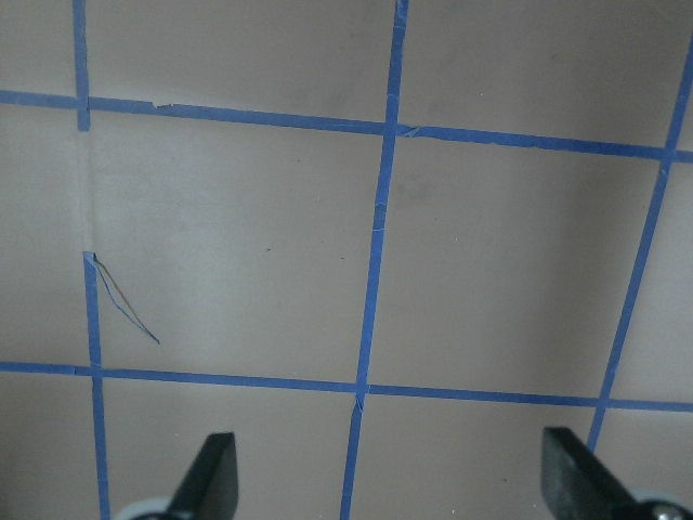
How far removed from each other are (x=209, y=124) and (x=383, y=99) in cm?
14.2

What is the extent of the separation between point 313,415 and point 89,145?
0.310m

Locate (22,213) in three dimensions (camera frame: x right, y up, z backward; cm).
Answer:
(-27.4, 3.9, -42.2)

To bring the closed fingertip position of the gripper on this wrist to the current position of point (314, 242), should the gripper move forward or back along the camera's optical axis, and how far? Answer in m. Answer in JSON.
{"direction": "forward", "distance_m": 0.278}

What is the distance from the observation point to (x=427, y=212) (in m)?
0.434

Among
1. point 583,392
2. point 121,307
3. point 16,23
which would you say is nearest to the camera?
point 16,23

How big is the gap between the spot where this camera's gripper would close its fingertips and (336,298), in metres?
0.295

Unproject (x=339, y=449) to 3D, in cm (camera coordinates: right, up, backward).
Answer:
(-0.9, -18.7, -49.9)

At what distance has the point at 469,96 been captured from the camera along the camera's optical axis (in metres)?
0.408

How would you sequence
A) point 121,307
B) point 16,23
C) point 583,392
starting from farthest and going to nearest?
point 583,392, point 121,307, point 16,23

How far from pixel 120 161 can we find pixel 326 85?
0.589 ft

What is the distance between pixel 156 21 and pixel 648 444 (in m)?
0.597

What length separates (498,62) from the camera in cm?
40.1

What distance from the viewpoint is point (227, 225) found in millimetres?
431

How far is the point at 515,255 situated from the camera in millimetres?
448

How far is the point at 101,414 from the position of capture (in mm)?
478

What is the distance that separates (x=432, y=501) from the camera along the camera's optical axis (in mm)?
520

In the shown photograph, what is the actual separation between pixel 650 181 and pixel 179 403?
470mm

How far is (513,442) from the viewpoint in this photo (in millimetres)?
504

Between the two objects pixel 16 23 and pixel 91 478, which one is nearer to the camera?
pixel 16 23

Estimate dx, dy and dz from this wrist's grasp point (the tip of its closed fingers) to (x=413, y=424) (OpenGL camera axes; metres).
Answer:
(0.051, -0.103, -0.333)

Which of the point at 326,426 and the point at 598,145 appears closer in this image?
the point at 598,145

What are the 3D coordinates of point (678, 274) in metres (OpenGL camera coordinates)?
(0.301, -0.013, -0.458)

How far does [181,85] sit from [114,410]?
306mm

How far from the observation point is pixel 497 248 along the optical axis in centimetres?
44.5

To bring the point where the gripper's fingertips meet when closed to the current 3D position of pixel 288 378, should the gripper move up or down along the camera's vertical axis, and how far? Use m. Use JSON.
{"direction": "down", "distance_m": 0.054}

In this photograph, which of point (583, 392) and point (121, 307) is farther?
point (583, 392)
